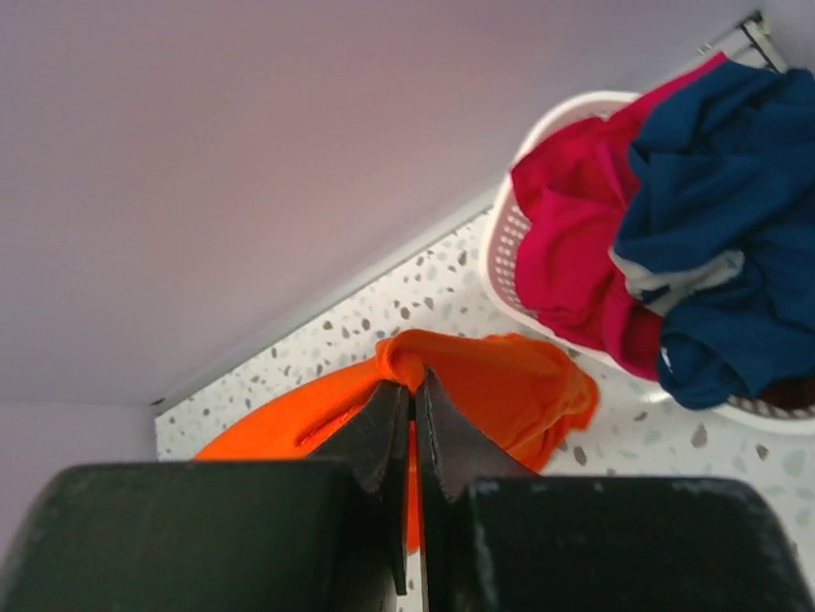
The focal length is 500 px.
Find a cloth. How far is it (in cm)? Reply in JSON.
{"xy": [736, 171], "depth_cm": 33.4}
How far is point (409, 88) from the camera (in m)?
0.482
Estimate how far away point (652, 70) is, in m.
0.545
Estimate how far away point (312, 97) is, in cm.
46.2
